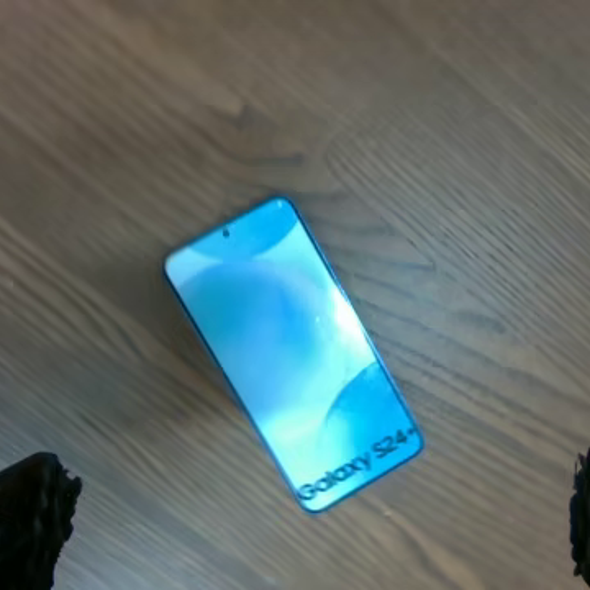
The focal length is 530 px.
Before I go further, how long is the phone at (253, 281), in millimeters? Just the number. 157
